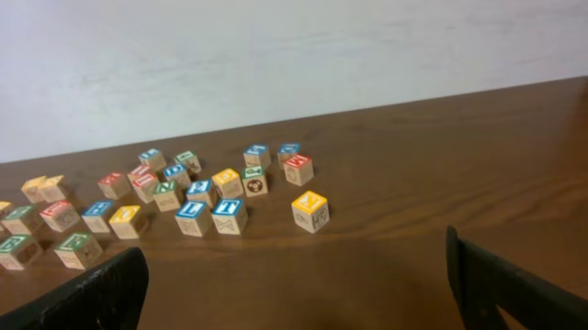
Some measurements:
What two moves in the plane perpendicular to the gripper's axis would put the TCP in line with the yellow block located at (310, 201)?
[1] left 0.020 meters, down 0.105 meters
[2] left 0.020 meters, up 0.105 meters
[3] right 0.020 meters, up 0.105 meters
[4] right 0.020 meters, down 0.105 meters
4
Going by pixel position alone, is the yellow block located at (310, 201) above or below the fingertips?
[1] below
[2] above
2
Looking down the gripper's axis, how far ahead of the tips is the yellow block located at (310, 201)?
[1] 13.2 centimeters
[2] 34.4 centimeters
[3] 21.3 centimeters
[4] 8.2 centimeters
3
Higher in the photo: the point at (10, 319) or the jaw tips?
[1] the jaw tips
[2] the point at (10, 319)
1
